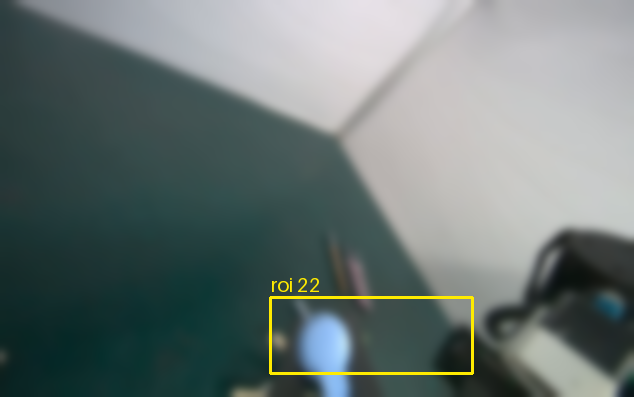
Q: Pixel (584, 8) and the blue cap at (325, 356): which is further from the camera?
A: pixel (584, 8)
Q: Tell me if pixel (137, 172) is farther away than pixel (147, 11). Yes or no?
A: no
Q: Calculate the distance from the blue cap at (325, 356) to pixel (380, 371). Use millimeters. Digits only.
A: 383
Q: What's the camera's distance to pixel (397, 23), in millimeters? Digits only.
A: 643
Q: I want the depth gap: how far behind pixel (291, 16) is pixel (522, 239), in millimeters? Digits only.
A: 82
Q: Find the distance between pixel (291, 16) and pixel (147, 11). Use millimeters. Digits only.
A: 260
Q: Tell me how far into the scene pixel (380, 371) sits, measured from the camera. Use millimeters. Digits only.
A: 379
